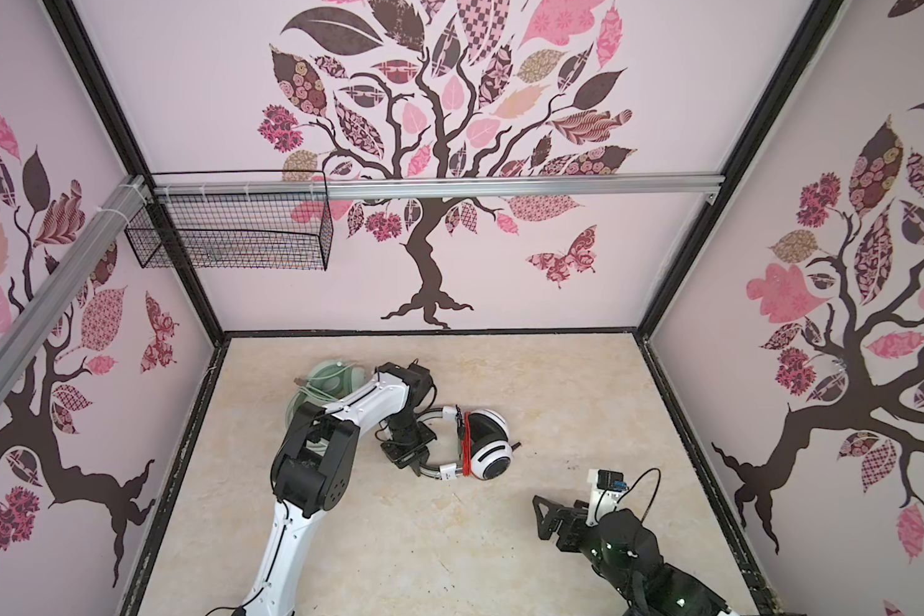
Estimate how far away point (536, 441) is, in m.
1.021
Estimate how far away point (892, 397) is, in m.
0.633
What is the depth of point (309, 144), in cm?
88.3
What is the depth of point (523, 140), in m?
0.890
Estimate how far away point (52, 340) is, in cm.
70.4
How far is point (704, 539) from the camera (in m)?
0.889
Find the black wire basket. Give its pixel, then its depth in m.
(295, 232), 0.810 m
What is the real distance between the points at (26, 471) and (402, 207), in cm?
82.0
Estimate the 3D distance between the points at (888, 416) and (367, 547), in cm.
84.8
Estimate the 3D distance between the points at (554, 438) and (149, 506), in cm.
89.8
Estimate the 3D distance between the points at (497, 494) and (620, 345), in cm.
57.7
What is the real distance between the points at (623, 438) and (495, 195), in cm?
61.6
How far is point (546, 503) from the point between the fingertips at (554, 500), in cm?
7.9
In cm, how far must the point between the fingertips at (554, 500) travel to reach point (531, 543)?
12.0
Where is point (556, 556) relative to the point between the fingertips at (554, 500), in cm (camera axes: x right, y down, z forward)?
1.7, 11.9, 4.2
